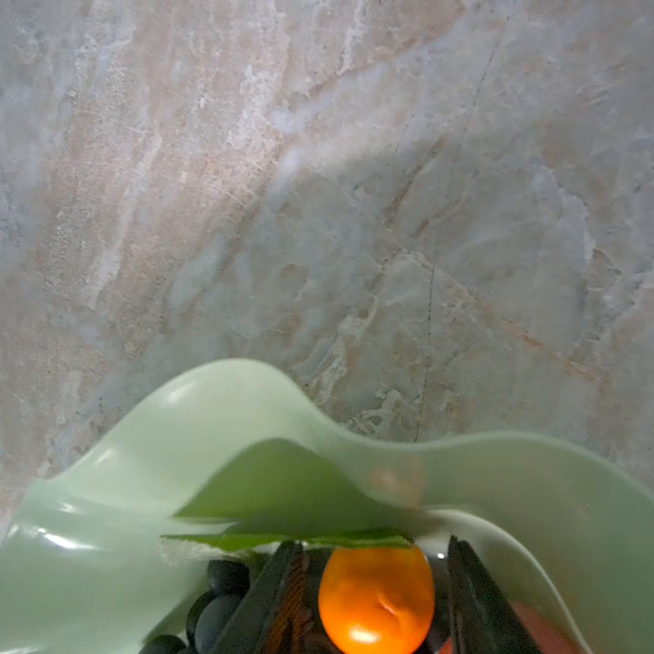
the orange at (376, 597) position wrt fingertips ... 0.2 cm right / 1.4 cm down / 0.1 cm forward
